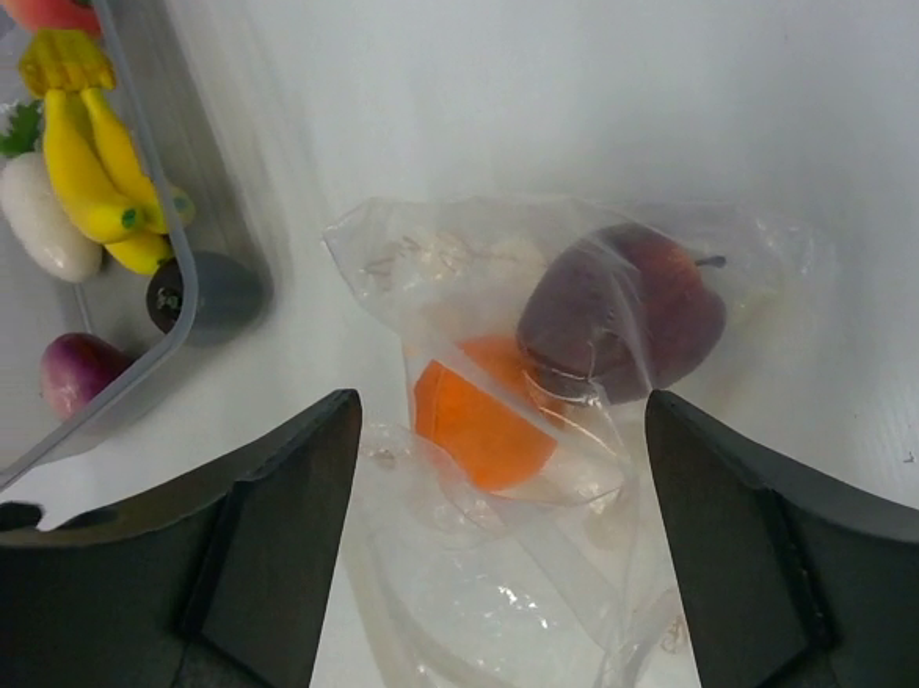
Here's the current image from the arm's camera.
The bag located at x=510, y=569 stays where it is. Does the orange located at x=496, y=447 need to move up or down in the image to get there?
down
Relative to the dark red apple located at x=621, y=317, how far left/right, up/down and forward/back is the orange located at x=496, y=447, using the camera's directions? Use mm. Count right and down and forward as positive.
[-52, 62, 42]
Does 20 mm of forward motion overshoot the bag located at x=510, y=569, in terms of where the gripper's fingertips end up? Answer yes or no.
No.
